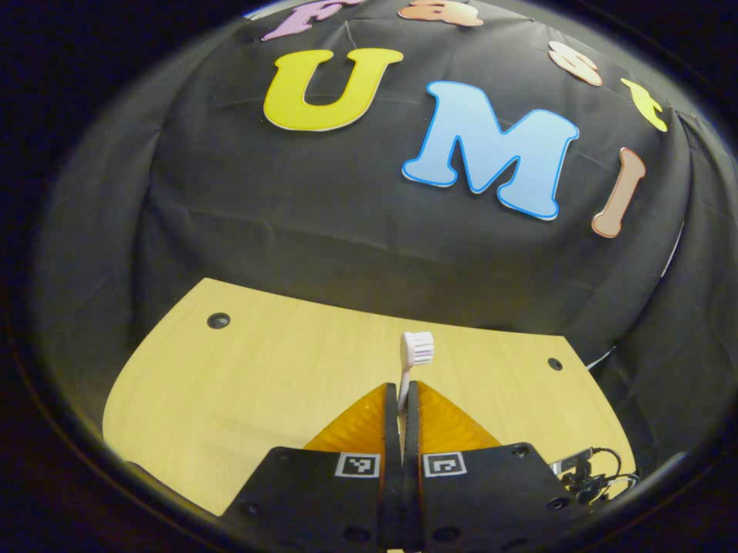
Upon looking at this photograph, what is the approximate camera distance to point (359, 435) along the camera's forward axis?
0.08 m

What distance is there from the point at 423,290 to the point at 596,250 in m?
0.55

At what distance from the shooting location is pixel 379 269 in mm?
597

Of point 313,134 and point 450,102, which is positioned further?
point 313,134

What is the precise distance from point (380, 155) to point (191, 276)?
69.0 centimetres

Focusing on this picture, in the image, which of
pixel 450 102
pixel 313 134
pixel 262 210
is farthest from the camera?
pixel 262 210

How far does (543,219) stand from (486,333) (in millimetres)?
389

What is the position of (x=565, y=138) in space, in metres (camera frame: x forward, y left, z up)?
(0.361, -0.466, 0.397)

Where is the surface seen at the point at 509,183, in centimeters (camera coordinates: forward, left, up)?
(45.5, -31.1, 24.3)

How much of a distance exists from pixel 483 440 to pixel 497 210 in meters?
0.56

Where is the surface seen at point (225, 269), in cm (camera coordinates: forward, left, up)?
(63.1, 42.0, 2.6)

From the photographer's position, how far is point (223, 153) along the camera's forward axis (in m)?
0.48

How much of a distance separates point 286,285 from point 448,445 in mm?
624

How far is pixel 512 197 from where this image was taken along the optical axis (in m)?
0.47

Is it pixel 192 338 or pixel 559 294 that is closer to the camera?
pixel 192 338

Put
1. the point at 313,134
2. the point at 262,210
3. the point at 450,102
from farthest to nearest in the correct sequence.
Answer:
the point at 262,210, the point at 313,134, the point at 450,102

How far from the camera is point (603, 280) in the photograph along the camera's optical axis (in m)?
0.53

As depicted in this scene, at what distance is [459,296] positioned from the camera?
610mm

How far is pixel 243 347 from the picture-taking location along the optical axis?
0.44 metres

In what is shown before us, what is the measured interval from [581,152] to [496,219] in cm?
34.2

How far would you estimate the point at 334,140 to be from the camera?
46.9 centimetres

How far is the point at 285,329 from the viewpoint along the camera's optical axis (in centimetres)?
52.0
